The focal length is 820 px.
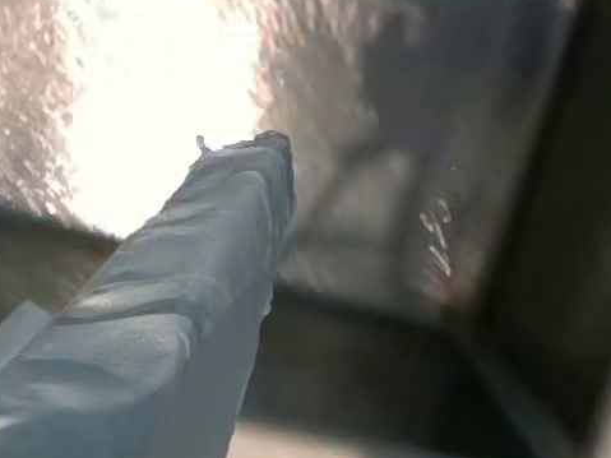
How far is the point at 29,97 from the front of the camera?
56.5 centimetres

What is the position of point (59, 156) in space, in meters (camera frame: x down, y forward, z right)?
(-0.046, 0.569, -0.150)

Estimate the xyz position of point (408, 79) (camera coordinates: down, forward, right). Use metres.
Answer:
(-0.105, 0.578, 0.073)

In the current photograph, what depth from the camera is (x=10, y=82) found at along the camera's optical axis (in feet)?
1.85

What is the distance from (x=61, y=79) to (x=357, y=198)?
0.20 metres

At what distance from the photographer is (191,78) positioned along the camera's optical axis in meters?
0.57

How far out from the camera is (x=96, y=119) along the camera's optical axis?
1.866ft

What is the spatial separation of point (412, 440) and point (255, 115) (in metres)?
0.28

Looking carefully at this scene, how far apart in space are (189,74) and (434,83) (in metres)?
0.16

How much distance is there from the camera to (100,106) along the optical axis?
568 millimetres

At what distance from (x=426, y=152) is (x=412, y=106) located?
0.03 m

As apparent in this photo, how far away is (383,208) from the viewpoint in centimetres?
58.6

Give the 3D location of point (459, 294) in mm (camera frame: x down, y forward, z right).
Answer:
(47, 575, 110)

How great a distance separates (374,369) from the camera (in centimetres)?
45.8

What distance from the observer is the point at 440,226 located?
23.08 inches

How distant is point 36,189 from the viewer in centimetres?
56.9
